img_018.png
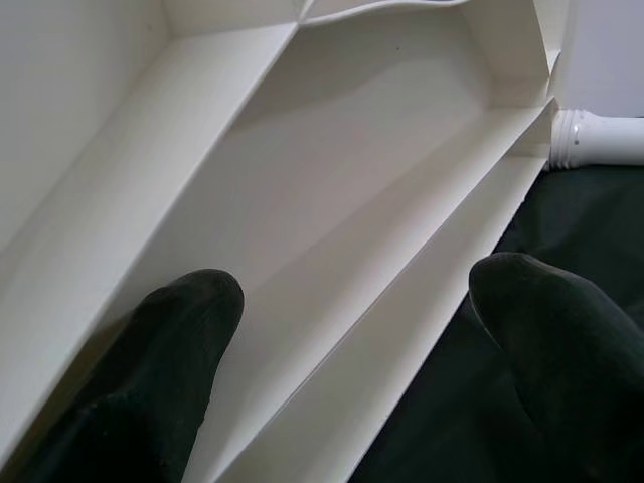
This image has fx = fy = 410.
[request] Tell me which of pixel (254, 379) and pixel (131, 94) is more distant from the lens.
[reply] pixel (254, 379)
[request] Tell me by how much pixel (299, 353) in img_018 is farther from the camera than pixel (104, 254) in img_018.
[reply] about 4.6cm
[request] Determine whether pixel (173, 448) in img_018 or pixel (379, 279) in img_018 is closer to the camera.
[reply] pixel (173, 448) in img_018
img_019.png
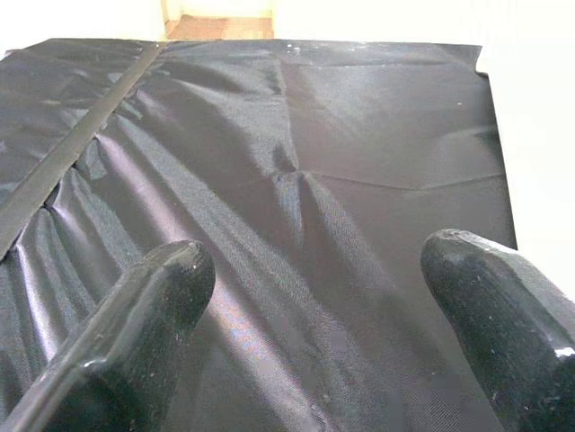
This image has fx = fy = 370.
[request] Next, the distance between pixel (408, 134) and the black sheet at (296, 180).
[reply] about 8.4cm
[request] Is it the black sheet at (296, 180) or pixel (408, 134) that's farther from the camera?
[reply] pixel (408, 134)
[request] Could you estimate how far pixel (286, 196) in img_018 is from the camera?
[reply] about 12.2cm
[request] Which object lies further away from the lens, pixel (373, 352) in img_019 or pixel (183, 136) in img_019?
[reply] pixel (183, 136) in img_019
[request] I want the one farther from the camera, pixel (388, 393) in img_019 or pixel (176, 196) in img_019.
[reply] pixel (176, 196) in img_019
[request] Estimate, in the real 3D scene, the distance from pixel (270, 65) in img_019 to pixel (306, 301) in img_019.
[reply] about 22.6cm
